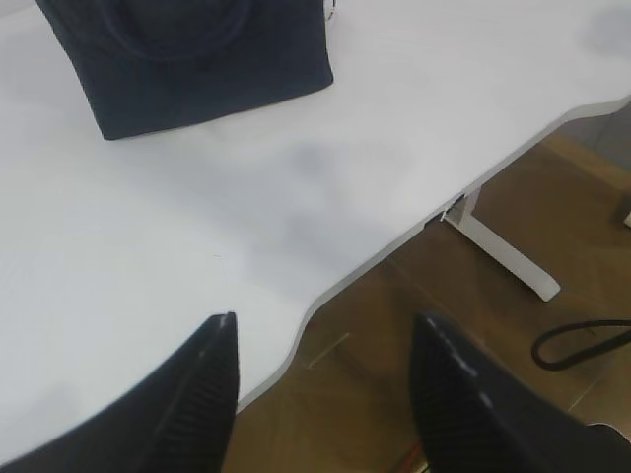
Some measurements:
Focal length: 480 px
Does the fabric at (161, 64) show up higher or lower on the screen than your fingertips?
The fabric at (161, 64) is higher in the image.
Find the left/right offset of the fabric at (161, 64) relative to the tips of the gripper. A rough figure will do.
13 centimeters left or so.
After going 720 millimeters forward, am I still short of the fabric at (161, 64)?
No
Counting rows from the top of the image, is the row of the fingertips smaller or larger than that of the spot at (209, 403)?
The row number is smaller for the fingertips.
